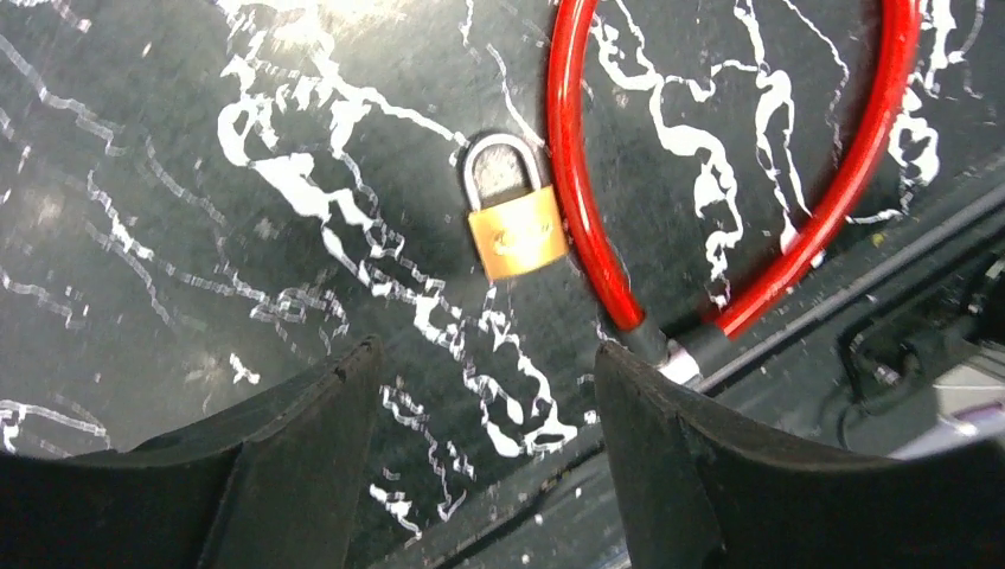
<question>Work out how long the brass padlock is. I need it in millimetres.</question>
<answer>58</answer>
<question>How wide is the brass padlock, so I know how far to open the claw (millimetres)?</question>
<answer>36</answer>
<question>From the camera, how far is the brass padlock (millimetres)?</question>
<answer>214</answer>
